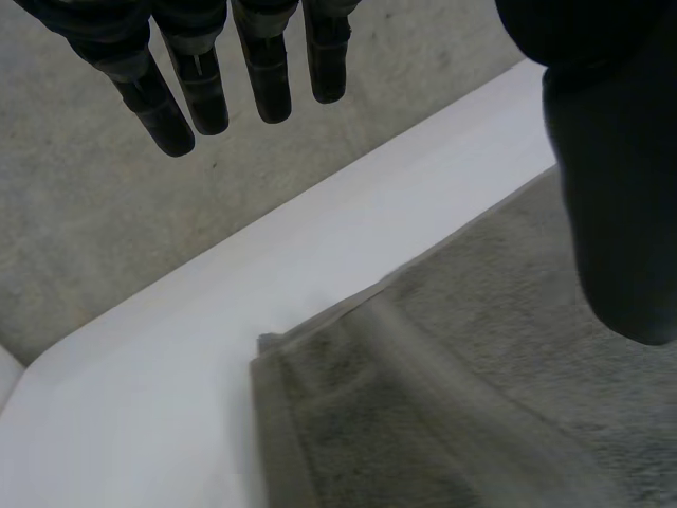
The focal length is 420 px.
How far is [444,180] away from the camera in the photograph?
452 mm

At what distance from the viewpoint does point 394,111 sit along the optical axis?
0.684 metres

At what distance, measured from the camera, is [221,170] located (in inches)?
23.55

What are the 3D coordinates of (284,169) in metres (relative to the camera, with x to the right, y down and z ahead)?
(-0.085, -0.134, 0.635)

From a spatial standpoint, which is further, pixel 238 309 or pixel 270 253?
pixel 270 253

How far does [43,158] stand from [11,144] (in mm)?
34

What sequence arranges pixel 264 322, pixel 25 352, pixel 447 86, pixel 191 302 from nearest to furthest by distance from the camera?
pixel 264 322, pixel 191 302, pixel 25 352, pixel 447 86

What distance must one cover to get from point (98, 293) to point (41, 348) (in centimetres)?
10.5

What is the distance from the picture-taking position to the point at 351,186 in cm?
57.1

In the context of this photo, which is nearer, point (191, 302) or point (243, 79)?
point (191, 302)

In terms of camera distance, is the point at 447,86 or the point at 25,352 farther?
the point at 447,86

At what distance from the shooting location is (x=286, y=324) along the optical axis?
0.341 meters

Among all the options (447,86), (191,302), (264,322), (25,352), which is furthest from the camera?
(447,86)

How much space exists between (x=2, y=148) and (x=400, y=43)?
1.862 feet

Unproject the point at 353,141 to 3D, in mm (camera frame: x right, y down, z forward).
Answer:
(23, -187, 669)

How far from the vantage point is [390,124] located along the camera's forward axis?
2.257 ft

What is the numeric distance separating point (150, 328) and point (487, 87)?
65.2cm

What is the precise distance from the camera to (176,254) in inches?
23.72

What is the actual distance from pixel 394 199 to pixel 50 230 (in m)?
0.441

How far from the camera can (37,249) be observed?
1.746 feet

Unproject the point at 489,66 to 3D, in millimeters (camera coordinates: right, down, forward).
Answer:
(267, -341, 735)

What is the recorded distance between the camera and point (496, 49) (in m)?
0.732

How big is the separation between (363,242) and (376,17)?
0.422 m
